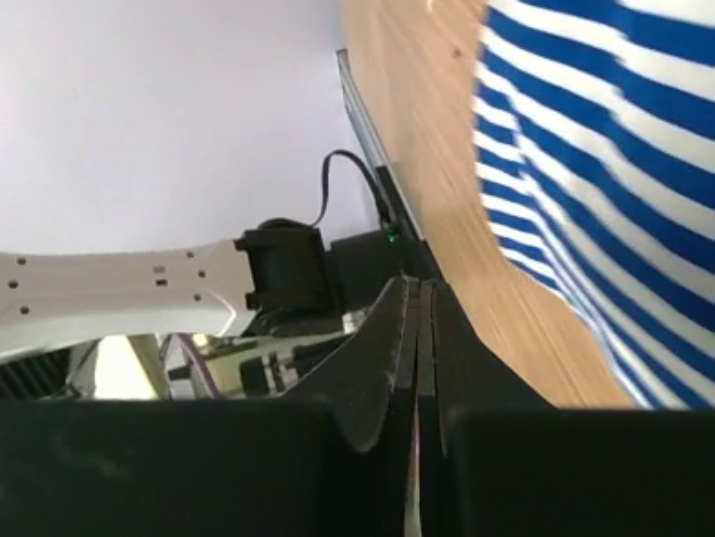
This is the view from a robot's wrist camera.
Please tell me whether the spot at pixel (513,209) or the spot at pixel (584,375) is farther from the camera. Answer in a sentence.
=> The spot at pixel (584,375) is more distant.
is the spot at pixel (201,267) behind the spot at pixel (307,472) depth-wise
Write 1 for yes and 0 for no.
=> 1
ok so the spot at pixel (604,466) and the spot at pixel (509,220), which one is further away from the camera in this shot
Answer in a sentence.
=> That's the spot at pixel (509,220).
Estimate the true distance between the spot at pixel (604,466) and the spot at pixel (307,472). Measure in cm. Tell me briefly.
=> roughly 1.5 centimeters
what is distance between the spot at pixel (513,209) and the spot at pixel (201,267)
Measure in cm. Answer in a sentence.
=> I get 37.1 centimeters.
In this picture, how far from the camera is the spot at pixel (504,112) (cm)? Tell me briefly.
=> 19.2 centimeters, roughly.
